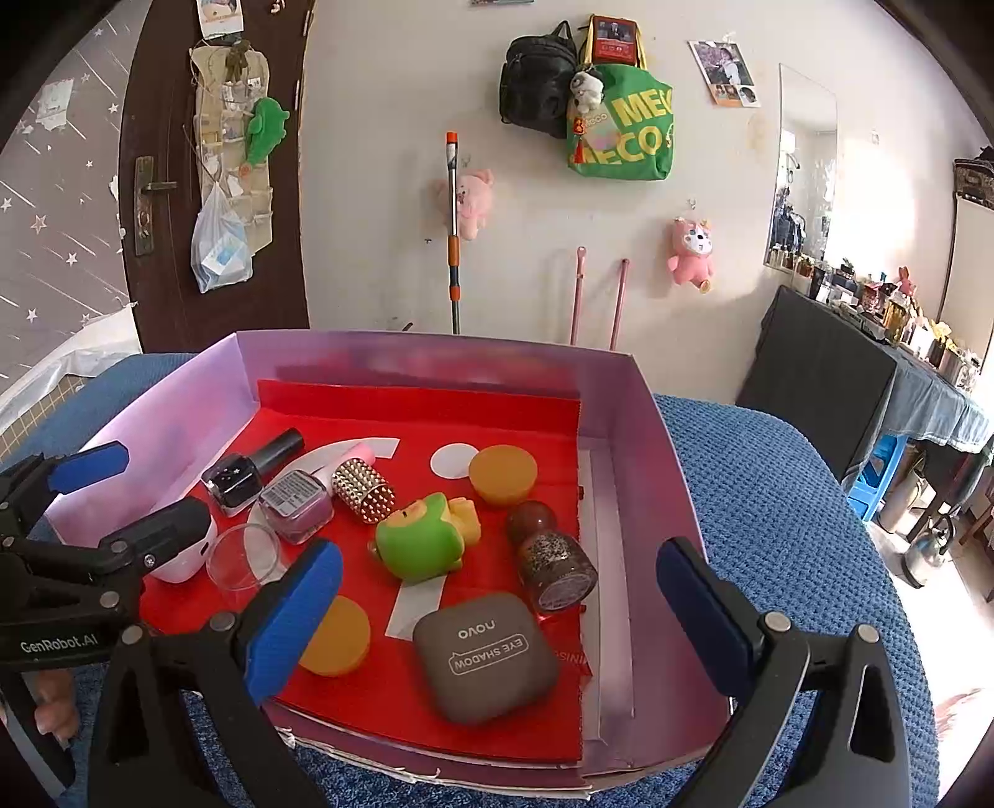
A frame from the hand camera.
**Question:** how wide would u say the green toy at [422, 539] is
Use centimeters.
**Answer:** Approximately 3.3 centimeters.

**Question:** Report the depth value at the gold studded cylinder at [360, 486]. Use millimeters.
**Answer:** 188 millimeters or so.

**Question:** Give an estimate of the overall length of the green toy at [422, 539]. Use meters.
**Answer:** Around 0.047 meters long.

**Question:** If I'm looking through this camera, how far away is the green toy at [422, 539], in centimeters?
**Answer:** Somewhere near 14.9 centimeters.

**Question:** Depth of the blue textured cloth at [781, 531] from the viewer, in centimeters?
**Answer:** Its depth is about 19.2 centimeters.

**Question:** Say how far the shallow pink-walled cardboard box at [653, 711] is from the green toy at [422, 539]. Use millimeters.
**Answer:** The distance is about 113 millimeters.

